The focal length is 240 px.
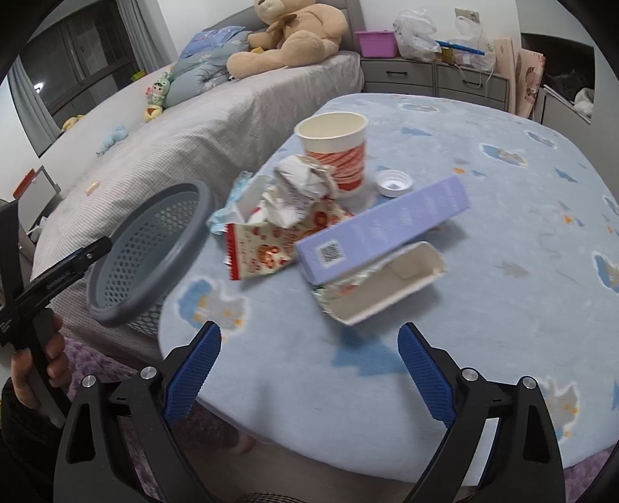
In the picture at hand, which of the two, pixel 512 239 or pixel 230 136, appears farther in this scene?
pixel 230 136

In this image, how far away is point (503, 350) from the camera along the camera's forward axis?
0.12 m

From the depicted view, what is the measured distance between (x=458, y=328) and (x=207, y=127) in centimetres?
60.2

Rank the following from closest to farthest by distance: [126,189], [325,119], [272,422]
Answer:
[272,422], [325,119], [126,189]

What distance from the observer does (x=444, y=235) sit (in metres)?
0.19

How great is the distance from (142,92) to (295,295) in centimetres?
213.0

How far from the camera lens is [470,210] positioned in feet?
0.67

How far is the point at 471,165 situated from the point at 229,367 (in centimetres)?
35.9

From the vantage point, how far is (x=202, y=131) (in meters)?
0.47

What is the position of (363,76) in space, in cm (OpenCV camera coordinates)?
(32.9, -108.6, 115.2)

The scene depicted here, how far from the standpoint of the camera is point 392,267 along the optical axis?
143 mm

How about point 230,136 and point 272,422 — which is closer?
point 272,422

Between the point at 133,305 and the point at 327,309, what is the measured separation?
20.9 centimetres

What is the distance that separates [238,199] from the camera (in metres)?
0.22

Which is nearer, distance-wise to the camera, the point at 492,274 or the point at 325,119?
the point at 492,274

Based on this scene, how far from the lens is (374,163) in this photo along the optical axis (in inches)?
11.32

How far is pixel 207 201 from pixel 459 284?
289mm

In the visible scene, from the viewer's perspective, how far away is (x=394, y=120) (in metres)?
0.37

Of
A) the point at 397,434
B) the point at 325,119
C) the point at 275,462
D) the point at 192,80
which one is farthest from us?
the point at 192,80

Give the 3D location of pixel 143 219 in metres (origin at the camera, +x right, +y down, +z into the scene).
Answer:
(-0.319, -0.065, 0.377)

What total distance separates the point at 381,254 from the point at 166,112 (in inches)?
60.28

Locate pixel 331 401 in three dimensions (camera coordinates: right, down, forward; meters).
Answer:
(0.014, 0.096, 0.132)

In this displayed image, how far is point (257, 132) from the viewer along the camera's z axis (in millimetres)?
613
